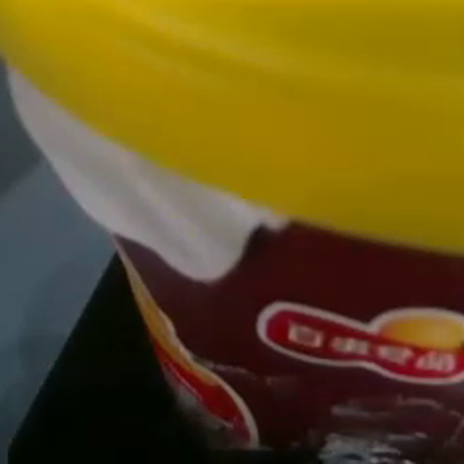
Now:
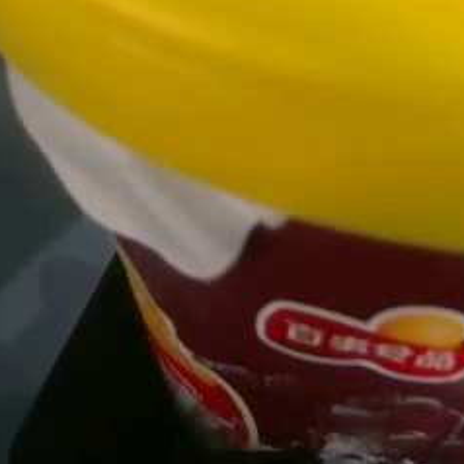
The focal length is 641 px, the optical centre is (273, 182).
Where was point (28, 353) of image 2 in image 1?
out of view
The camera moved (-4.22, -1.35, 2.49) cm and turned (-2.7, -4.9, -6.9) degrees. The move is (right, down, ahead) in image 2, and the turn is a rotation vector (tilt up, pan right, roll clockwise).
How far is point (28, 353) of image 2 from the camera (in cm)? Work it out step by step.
Match in image 1: out of view, so can't triangulate
Depth by eye: about 24.6 cm
